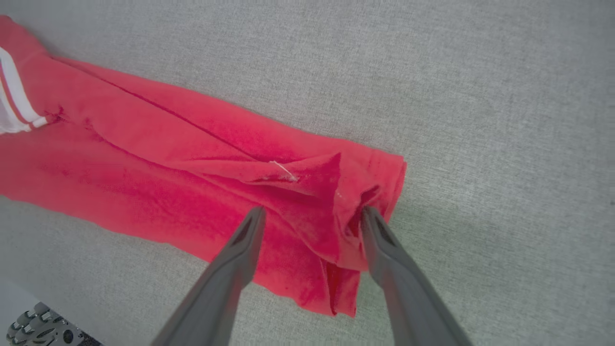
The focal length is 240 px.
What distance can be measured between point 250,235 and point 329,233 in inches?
2.34

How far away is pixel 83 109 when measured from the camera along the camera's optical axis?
0.180 meters

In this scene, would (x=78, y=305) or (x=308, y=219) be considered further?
(x=78, y=305)

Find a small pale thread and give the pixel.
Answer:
(283,170)

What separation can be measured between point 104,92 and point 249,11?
13.3 centimetres

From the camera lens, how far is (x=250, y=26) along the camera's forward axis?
18.7 cm

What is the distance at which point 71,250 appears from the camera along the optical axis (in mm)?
198

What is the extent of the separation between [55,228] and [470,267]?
1.095 feet

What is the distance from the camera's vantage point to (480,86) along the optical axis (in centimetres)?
15.4

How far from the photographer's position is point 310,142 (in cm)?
15.3

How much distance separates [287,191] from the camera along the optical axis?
5.82 inches

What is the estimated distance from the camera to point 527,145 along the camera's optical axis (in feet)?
0.471

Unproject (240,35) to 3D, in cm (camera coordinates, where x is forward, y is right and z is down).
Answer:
(18.6, -5.4, -11.0)

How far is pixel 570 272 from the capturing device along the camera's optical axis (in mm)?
128

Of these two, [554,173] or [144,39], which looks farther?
[144,39]

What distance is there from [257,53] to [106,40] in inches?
6.09

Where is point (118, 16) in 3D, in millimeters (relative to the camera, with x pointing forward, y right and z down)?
(214, -180, -149)
